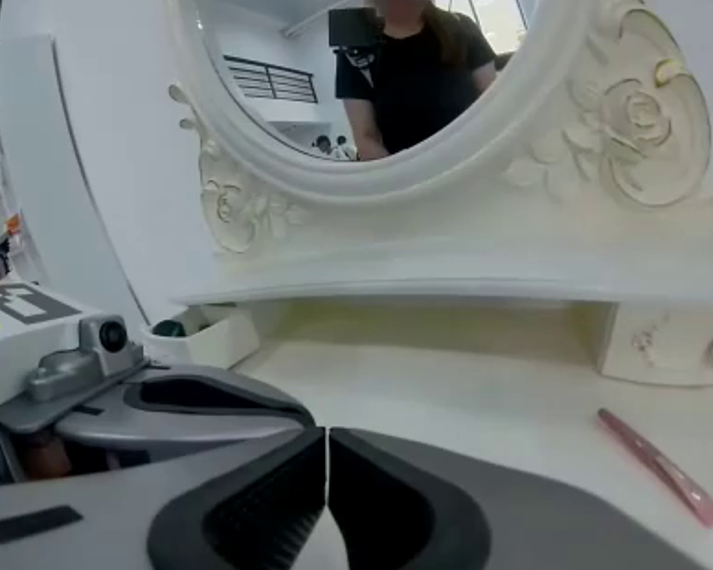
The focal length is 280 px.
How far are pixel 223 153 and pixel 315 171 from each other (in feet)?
0.548

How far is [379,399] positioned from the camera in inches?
9.10

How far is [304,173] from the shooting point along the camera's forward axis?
0.321 meters

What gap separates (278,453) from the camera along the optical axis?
8.3 centimetres

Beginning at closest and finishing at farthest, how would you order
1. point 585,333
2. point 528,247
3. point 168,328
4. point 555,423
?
point 555,423 < point 585,333 < point 528,247 < point 168,328

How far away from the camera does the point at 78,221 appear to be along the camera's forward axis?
0.674 m

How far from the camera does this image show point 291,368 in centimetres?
30.2

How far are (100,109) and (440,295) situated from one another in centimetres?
95.3

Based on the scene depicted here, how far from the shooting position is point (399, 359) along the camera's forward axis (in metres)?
0.275

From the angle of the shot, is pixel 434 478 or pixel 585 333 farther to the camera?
pixel 585 333

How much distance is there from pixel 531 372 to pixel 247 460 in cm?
22.8

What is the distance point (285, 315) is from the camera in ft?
1.313

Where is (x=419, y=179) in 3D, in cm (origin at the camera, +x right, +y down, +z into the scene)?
(6.5, -10.7, 27.3)

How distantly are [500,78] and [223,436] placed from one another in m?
0.320

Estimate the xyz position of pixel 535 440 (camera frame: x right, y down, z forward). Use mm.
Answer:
(121, 102, 156)

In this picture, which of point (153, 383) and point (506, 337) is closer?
point (153, 383)

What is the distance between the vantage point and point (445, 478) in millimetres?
63

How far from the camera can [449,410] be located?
20.1 cm

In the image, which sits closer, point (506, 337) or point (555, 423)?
point (555, 423)

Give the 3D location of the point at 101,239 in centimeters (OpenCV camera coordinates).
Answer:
(-88.6, -16.3, 74.8)

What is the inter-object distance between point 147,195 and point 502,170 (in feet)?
2.425

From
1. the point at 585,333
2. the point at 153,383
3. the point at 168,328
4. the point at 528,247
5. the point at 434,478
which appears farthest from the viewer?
the point at 168,328
